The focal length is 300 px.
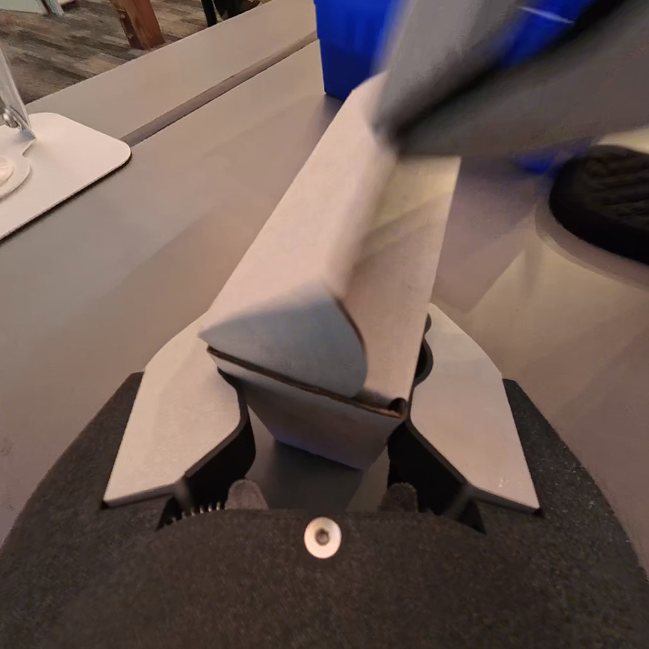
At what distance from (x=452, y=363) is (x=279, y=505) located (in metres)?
0.112

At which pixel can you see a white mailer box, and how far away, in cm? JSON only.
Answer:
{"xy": [336, 237], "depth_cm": 7.0}

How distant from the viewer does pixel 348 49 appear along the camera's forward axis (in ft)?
1.016

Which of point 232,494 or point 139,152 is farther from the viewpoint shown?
point 139,152

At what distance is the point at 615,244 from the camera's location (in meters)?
0.226

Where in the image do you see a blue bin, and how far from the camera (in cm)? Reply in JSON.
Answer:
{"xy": [356, 23], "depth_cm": 28.7}

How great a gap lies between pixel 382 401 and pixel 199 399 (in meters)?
0.047

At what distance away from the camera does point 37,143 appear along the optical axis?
1.014 ft

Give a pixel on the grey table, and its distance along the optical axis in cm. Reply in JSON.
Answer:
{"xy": [122, 276], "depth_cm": 22.3}

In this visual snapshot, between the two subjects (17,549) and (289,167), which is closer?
(17,549)

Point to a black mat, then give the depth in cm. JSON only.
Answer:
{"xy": [629, 214], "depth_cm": 22.2}

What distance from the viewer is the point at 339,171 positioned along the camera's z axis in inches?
3.20

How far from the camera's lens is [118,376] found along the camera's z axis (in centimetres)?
18.3

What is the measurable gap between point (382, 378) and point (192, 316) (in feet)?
0.563

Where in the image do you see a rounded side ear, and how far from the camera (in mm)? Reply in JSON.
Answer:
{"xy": [289, 347], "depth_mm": 69}

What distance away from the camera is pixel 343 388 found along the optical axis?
70 millimetres

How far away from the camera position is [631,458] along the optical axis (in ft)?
0.509

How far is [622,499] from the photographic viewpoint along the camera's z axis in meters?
0.146

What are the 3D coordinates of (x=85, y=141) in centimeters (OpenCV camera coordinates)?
(-24.3, -18.6, 31.0)

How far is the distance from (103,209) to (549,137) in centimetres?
31.6

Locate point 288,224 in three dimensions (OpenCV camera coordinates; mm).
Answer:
(-9, -27, 81)

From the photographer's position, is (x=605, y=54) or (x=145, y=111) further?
(x=145, y=111)
